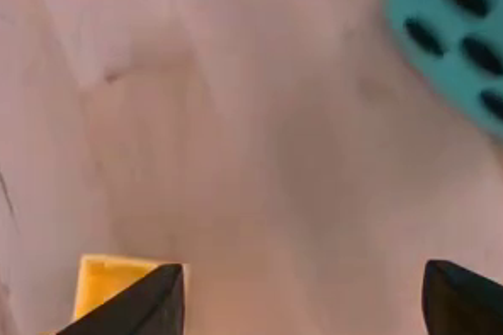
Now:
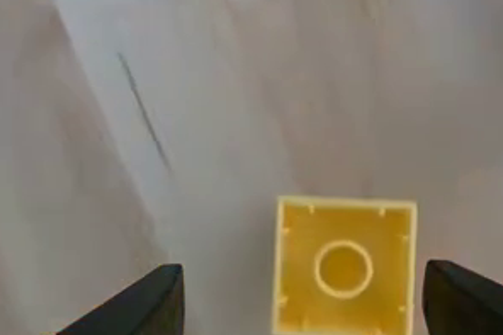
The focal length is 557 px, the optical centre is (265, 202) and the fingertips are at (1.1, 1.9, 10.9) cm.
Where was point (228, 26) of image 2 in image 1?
[74, 108]
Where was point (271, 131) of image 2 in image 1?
[100, 197]
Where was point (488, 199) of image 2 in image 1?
[261, 263]
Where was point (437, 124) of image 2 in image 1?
[229, 202]
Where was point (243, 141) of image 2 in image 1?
[78, 204]
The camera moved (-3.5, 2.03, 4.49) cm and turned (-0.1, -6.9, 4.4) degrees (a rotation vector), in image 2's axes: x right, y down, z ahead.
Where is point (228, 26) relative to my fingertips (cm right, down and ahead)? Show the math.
Match in image 1: (74, 108)
Lens distortion: small
With the camera's turn undone = (74, 108) rotated by (0.1, 6.9, -4.4) degrees = (140, 122)
Disparity in y = 122 - 26 = 96 px
Pixels from centre = 122 - 202 = -80 px
Depth = (focal length * move down - pixels from centre * move ahead) / disparity = (557 * 2.03 - (-80) * 4.49) / 96 = (1130.71 - (-359.2)) / 96 = 1489.91 / 96 = 15.5 cm
Right of the camera = (x - centre x) * depth / focal length = (228 - 265) * 15.5 / 557 = -1.0 cm
Down from the camera = (y - centre y) * depth / focal length = (26 - 202) * 15.5 / 557 = -4.9 cm
From the fingertips = (right, down, depth) - fingertips = (-1.0, -4.9, 15.5) - (1.1, 1.9, 10.9) = (-2.1, -6.8, 4.6) cm
Between the fingers? no
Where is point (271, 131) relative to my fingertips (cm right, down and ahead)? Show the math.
Match in image 1: (100, 197)
Lens distortion: small
With the camera's turn undone = (100, 197) rotated by (0.1, 6.9, -4.4) degrees = (171, 206)
Disparity in x = 171 - 271 = -100 px
Pixels from centre = 171 - 265 = -94 px
Depth = (focal length * move right - pixels from centre * move ahead) / disparity = (557 * (-3.5) - (-94) * 4.49) / (-100) = (-1949.5 - (-422.06)) / (-100) = -1527.44 / (-100) = 15.3 cm
Right of the camera = (x - centre x) * depth / focal length = (271 - 265) * 15.3 / 557 = 0.2 cm
Down from the camera = (y - centre y) * depth / focal length = (131 - 202) * 15.3 / 557 = -2.0 cm
From the fingertips = (right, down, depth) - fingertips = (0.2, -2.0, 15.3) - (1.1, 1.9, 10.9) = (-0.9, -3.9, 4.4) cm
Between the fingers? no
